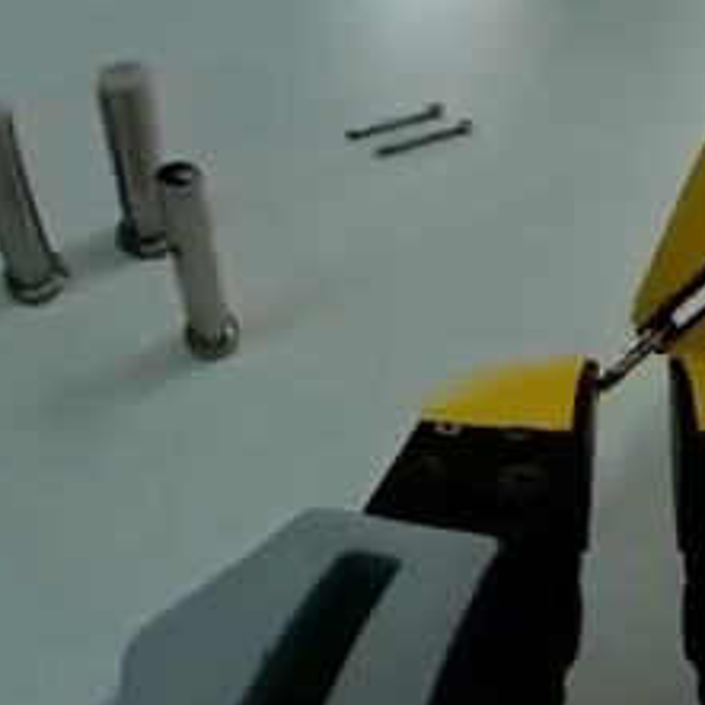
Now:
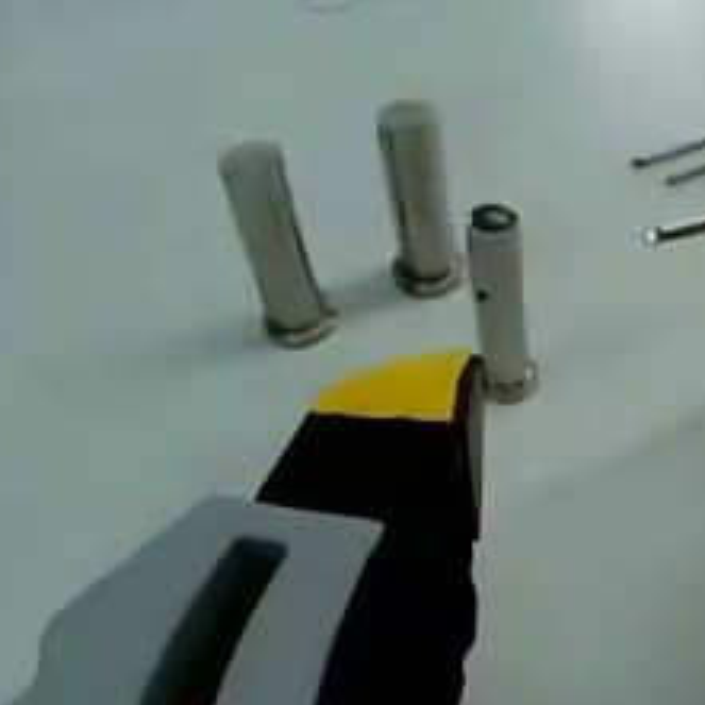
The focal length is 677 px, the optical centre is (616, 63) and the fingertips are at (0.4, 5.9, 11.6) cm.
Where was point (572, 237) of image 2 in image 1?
[284, 202]
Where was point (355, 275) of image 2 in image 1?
[86, 235]
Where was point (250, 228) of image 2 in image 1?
out of view
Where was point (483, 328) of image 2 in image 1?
[181, 285]
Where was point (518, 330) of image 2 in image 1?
[214, 286]
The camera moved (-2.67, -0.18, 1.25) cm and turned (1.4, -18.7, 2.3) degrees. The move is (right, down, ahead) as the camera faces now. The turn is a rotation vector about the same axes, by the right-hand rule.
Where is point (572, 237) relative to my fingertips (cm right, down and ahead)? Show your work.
In image 1: (284, 202)
Lens distortion: too large to triangulate
Depth ≈ 24.9 cm
Right of the camera ≈ -1.7 cm
Down from the camera ≈ 6.6 cm
Offset = (right, down, depth) - fingertips = (-1.7, 6.6, 24.9) - (0.4, 5.9, 11.6) = (-2.1, 0.7, 13.3) cm
Between the fingers? no
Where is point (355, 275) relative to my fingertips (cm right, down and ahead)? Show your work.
In image 1: (86, 235)
Lens distortion: too large to triangulate
Depth ≈ 21.8 cm
Right of the camera ≈ -9.2 cm
Down from the camera ≈ 7.5 cm
Offset = (right, down, depth) - fingertips = (-9.2, 7.5, 21.8) - (0.4, 5.9, 11.6) = (-9.6, 1.6, 10.2) cm
Between the fingers? no
